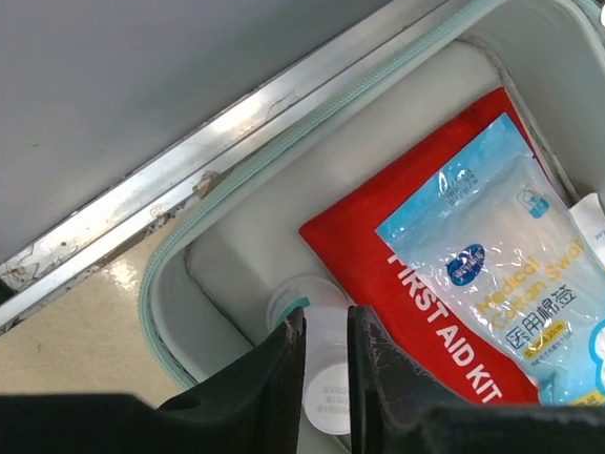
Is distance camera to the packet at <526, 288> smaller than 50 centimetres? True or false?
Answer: true
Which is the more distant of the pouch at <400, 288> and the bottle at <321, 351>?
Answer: the pouch
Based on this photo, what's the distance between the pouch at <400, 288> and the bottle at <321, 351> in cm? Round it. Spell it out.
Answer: eight centimetres
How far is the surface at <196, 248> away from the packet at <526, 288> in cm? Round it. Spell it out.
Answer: seventeen centimetres
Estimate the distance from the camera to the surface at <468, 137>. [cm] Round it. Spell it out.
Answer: twenty-three centimetres
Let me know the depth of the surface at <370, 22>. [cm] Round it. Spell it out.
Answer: twenty-five centimetres
